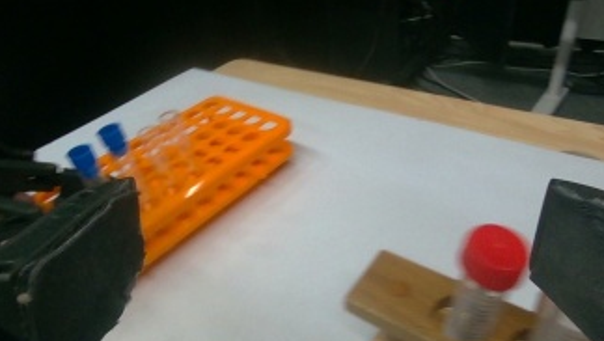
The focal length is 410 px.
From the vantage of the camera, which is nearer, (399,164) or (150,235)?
(150,235)

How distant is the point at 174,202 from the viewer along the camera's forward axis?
313mm

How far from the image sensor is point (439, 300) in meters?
0.173

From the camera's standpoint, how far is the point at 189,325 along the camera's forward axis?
277 millimetres

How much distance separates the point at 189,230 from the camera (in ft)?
1.083

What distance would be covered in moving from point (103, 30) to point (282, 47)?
736 mm

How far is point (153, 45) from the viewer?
4.281 feet

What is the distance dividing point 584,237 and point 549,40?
2178 millimetres

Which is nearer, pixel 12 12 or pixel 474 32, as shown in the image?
pixel 12 12

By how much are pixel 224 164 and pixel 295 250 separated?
0.095 metres

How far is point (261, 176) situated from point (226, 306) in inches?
5.13

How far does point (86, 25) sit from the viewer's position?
3.568 feet

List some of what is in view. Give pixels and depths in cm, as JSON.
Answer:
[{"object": "red-capped tube", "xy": [493, 263], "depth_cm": 13.0}, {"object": "orange rack", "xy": [207, 163], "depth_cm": 35.5}]

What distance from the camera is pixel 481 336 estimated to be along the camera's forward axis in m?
0.154

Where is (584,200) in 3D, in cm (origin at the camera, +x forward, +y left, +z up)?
(7.5, -5.2, -0.6)

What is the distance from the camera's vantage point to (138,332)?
277mm

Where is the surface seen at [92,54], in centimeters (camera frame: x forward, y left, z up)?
(111.8, 58.9, 32.4)

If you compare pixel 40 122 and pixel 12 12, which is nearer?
pixel 12 12
